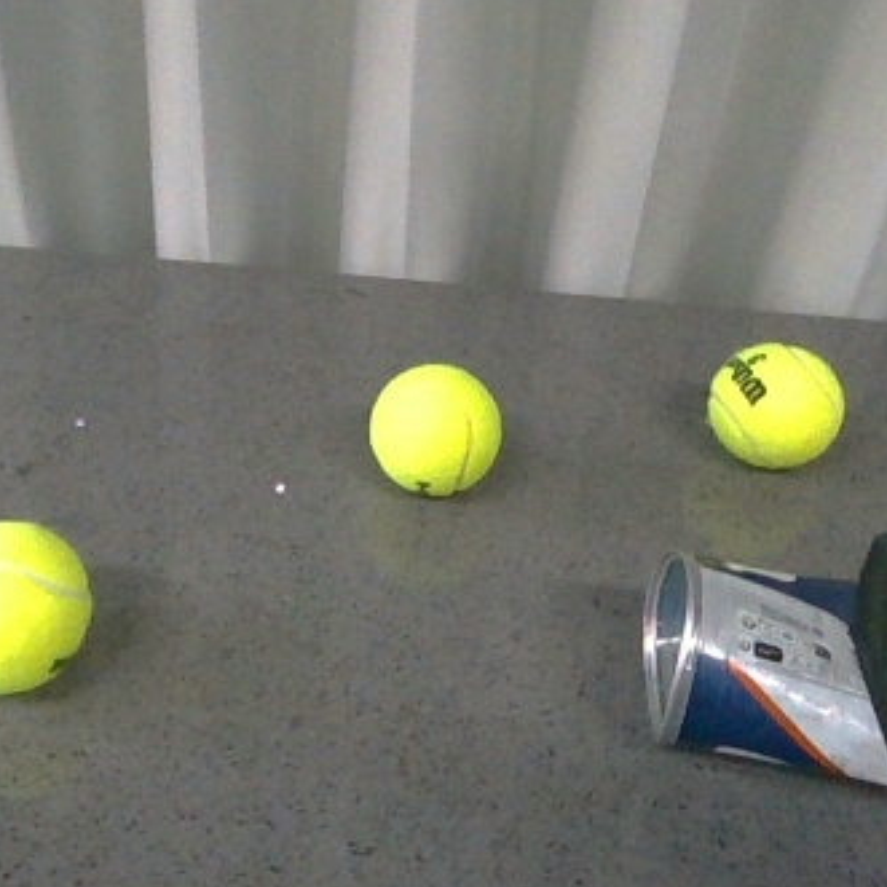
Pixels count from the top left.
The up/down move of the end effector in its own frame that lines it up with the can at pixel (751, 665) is 9.1 inches down.
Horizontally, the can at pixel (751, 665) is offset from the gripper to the right.
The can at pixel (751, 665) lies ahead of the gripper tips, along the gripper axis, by 8.3 inches.
